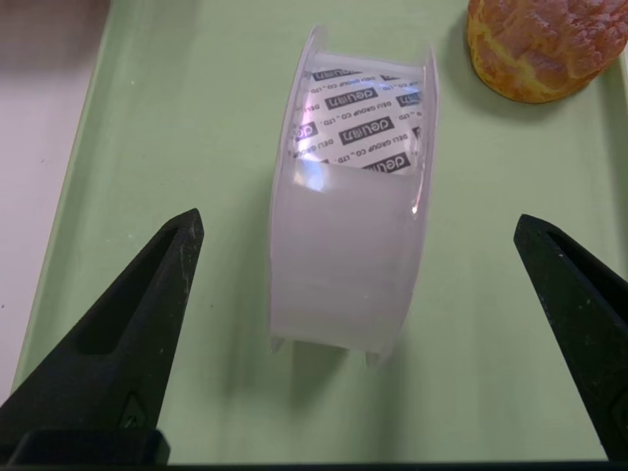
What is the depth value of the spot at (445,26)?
Approx. 9.1 inches
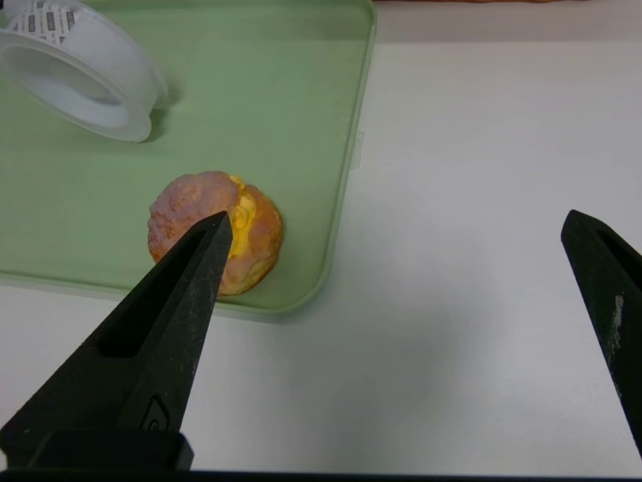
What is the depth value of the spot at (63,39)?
Approx. 10.6 inches
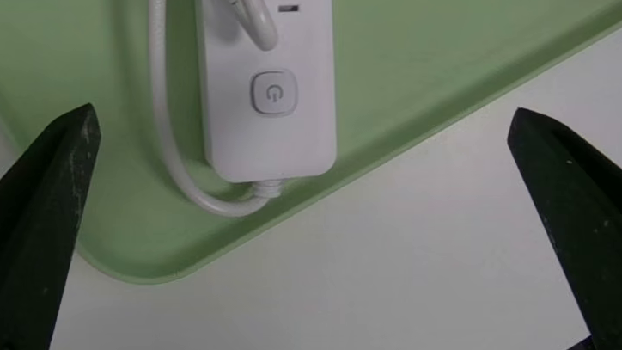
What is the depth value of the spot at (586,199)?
Approx. 3.8 inches
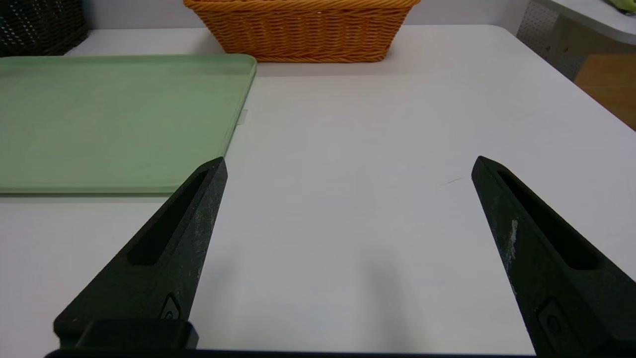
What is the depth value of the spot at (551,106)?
Approx. 14.0 inches
